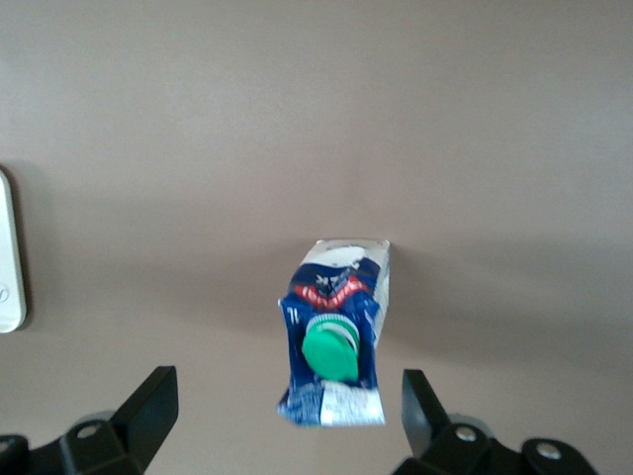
### Relative to the gripper's current aim, how far over and up or down is the green cap at (332, 340)?
18 millimeters right; 1 millimeter up

### Please report the distance between the lens and the green cap at (332, 340).
(a) 203 millimeters
(b) 340 millimeters
(c) 121 millimeters
a

